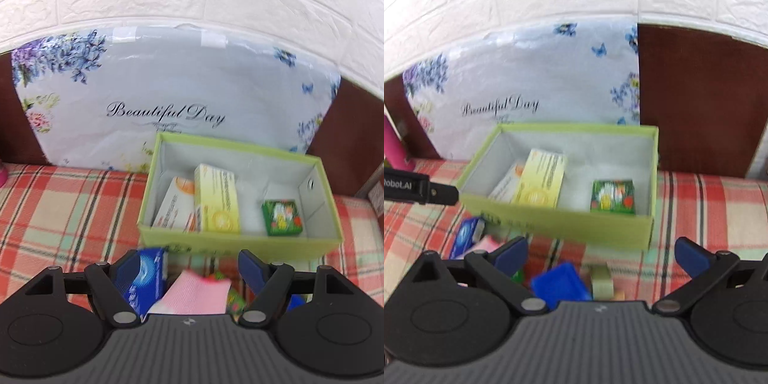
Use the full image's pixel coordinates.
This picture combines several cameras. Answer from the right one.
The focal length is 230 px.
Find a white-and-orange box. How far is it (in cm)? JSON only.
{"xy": [505, 183], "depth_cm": 37.6}
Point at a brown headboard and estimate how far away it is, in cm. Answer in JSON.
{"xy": [707, 103], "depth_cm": 28.9}
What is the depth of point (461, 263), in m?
0.079
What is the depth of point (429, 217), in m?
0.363
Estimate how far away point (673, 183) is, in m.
0.368
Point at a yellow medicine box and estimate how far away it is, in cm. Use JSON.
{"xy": [542, 183], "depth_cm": 35.2}
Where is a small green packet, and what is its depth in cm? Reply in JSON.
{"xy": [613, 197], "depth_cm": 33.7}
